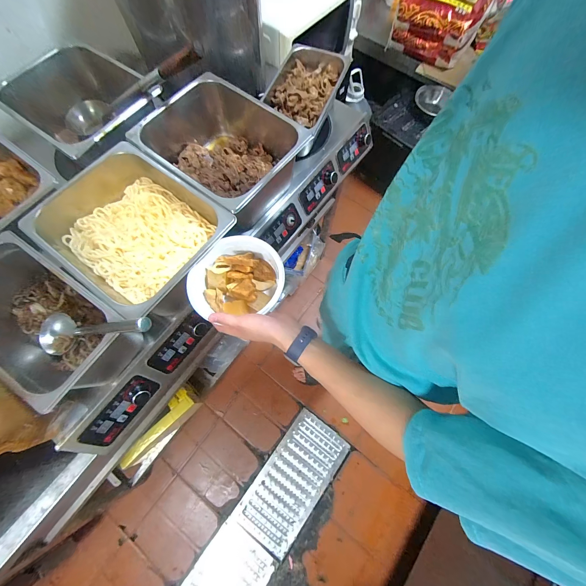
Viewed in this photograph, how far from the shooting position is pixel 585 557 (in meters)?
0.154

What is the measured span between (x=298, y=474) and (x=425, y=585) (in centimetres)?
72.6

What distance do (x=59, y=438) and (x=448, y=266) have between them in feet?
2.350

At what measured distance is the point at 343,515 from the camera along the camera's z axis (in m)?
1.222

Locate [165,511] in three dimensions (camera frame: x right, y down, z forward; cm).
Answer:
(-60.5, 104.3, 123.9)

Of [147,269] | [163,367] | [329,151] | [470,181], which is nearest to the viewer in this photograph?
[470,181]

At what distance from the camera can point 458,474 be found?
23.9cm

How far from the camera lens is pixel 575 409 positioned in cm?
14.0

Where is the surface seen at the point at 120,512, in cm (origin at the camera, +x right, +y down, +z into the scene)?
(-81.2, 103.7, 122.8)

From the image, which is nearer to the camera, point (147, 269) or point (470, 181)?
point (470, 181)

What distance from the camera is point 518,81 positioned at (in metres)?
0.170

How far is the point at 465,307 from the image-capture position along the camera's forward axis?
18.4 cm

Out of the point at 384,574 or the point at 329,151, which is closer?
the point at 329,151

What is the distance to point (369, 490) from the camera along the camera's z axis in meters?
1.272

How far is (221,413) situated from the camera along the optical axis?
134.5 cm

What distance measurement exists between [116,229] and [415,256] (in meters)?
0.589

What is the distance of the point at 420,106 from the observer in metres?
1.456

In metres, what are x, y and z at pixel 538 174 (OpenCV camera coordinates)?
(0.148, -0.071, 0.157)

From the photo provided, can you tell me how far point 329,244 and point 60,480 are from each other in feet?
4.897

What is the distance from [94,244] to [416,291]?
2.028 feet

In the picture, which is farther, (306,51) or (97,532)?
(97,532)

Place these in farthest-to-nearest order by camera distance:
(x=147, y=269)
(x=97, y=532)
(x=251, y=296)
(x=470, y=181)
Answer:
(x=97, y=532), (x=147, y=269), (x=251, y=296), (x=470, y=181)

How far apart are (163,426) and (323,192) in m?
1.086
